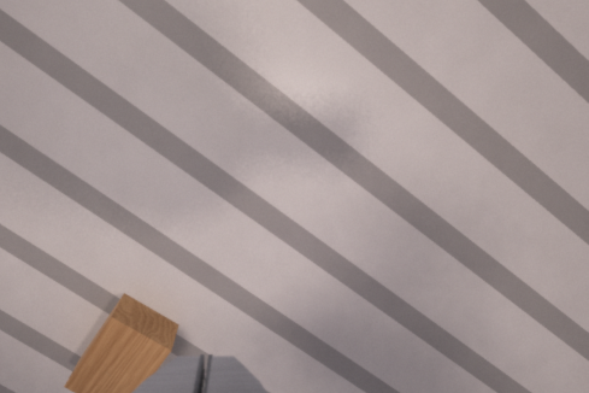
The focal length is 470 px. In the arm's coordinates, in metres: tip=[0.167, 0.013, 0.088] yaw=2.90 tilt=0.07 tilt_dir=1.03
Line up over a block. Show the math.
Block: at (123, 353)
Going straight down, the gripper lands at: (236, 187)
Gap right in the picture ≈ -0.058 m
Gap up in the picture ≈ -0.084 m
Picture right, in the arm's axes = (cos(yaw), sin(yaw)) = (cos(2.90), sin(2.90)) = (-0.971, 0.239)
Picture up, in the arm's axes = (-sin(yaw), cos(yaw)) = (-0.239, -0.971)
Move = gap right · picture right + gap up · picture up = -0.058 · (-0.971, 0.239) + (-0.084) · (-0.239, -0.971) = (0.076, 0.068) m
Target = tip + move = (0.167, 0.013) + (0.076, 0.068) = (0.243, 0.081) m
Distance to move = √(0.076² + 0.068²) = 0.102 m
Already lined up (within 0.02 m)? 0.102 ≥ 0.02, so no
